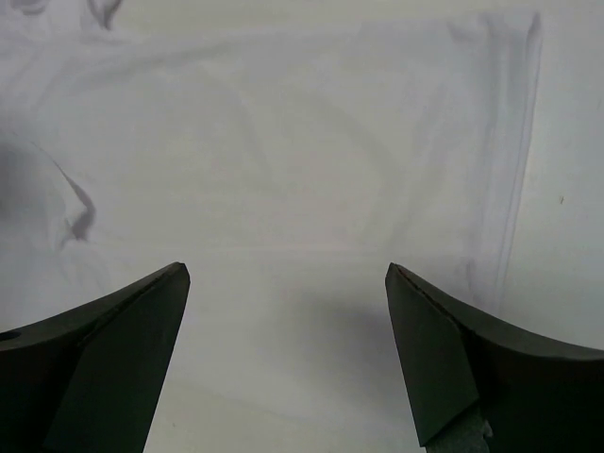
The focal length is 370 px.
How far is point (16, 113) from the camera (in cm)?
39.3
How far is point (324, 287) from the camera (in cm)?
28.0
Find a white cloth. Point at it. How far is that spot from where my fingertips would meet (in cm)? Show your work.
Where the fingertips would meet: pixel (286, 273), depth ≈ 14.9 cm
White cloth: pixel (286, 162), depth ≈ 28.5 cm
Ahead = object depth - fingertip depth = 28.5 - 14.9 = 13.6 cm
Right of the fingertips ≈ -0.6 cm
Down from the fingertips ≈ -7.0 cm
Distance = √(ahead² + right² + down²) = √(13.6² + (-0.6)² + (-7.0)²) = 15.3 cm
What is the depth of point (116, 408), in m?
0.093
